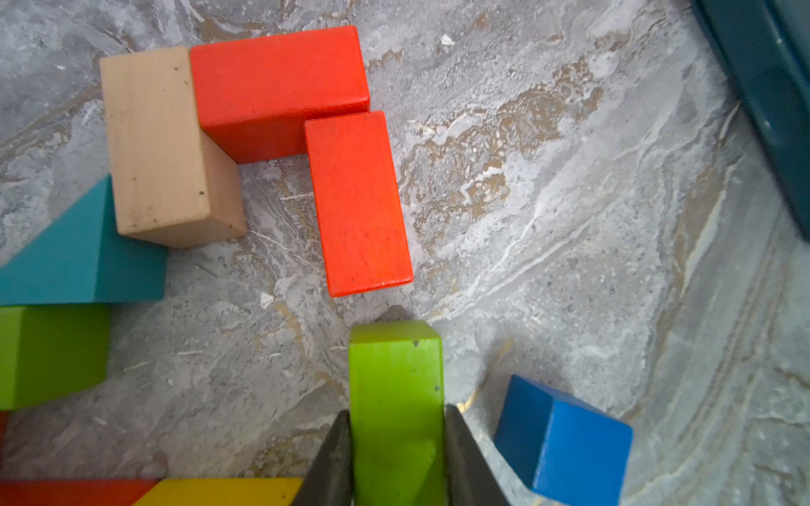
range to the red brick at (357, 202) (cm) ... 9.7
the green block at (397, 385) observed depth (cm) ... 8.8
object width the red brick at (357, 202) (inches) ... 1.1
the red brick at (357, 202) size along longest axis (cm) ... 5.8
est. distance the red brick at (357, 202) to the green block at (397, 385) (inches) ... 2.3
